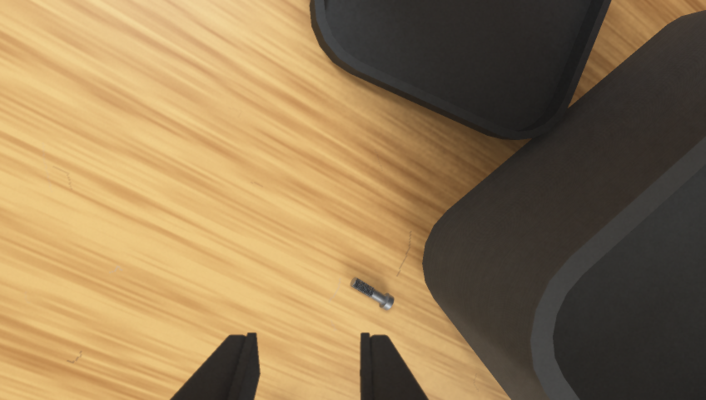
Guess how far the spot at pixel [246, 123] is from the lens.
19.8 centimetres

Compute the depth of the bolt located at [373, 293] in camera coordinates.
21.7 centimetres

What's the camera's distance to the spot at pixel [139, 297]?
19.8 centimetres

